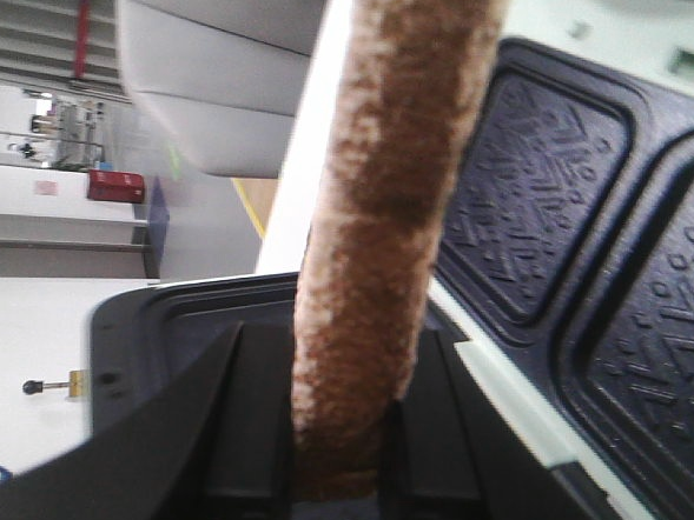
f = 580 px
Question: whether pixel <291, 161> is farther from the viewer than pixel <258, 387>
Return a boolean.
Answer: True

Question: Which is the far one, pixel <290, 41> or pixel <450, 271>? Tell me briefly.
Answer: Pixel <290, 41> is more distant.

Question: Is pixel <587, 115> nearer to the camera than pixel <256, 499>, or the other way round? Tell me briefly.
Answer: Pixel <256, 499>, I think.

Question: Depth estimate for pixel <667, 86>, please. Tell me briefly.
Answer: That's 21.9 centimetres.

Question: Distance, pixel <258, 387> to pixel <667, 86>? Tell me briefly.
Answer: About 20.3 centimetres apart.

